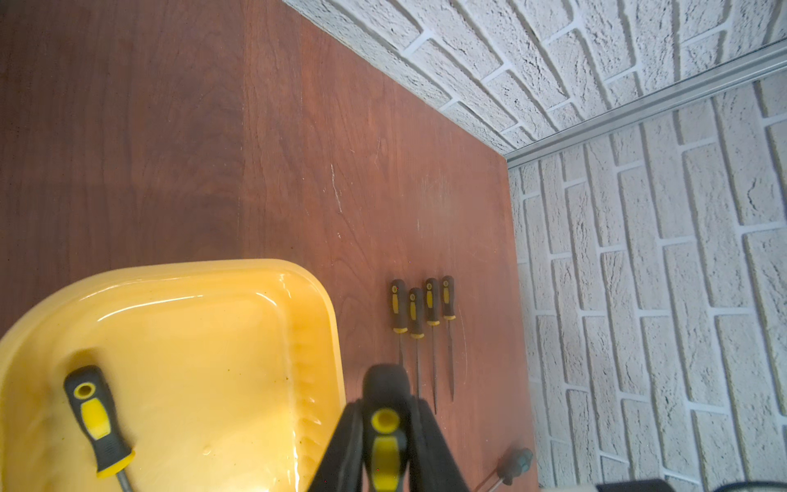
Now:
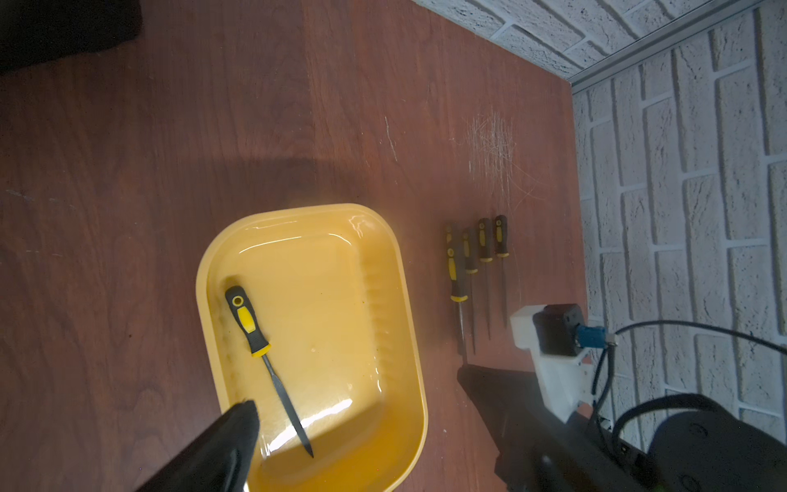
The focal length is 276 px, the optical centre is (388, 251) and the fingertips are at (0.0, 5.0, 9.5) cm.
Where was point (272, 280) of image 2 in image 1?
[153, 354]
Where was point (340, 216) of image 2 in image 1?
[264, 273]
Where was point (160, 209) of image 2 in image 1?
out of view
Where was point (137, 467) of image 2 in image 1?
out of view
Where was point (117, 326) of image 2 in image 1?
out of view
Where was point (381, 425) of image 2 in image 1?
out of view
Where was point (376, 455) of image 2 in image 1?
out of view
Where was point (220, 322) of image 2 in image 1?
[46, 425]
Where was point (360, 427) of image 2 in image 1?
out of view
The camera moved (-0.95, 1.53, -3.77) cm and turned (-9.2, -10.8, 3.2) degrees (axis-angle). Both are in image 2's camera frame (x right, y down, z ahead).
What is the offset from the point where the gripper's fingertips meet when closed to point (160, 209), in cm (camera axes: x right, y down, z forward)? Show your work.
Match in image 1: out of view, so can't triangulate
Depth ≈ 22.7 cm
Right of the camera ≈ -18.8 cm
Down from the camera ≈ -3.3 cm
Offset = (right, down, depth) - fingertips = (-18.8, -3.3, 22.7) - (0.0, 5.0, 9.5) = (-18.8, -8.3, 13.2) cm
Between the fingers? no
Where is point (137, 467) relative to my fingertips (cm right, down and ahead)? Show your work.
Match in image 1: out of view, so can't triangulate
Depth ≈ 21.3 cm
Right of the camera ≈ -19.6 cm
Down from the camera ≈ 15.7 cm
Offset = (right, down, depth) - fingertips = (-19.6, 15.7, 21.3) - (0.0, 5.0, 9.5) = (-19.6, 10.7, 11.8) cm
Between the fingers? no
